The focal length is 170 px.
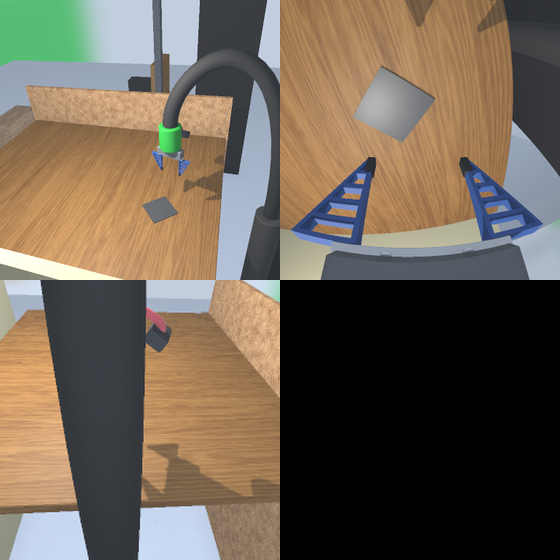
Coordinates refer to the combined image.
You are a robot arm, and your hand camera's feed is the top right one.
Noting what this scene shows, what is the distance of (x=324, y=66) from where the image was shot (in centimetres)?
21.3

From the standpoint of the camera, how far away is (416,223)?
489mm

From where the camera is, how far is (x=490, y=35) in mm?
208

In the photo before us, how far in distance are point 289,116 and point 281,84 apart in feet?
0.21

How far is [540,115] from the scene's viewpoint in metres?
0.59

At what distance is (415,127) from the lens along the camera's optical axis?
0.29m

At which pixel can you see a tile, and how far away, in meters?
[392, 105], 0.259 meters

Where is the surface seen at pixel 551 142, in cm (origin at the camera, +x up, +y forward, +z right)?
(-2.2, 55.0, 52.0)

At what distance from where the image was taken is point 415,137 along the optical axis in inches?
11.86

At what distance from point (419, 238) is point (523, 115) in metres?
0.71

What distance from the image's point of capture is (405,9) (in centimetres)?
18.1

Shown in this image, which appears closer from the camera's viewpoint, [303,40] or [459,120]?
[303,40]

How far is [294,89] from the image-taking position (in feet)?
0.74

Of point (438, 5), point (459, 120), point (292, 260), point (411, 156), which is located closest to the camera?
point (438, 5)

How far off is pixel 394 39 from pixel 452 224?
61.1 cm

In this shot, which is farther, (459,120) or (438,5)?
(459,120)

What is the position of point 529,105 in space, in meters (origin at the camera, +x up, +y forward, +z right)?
(0.140, 0.654, 0.489)

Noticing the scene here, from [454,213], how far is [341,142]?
36.9 centimetres
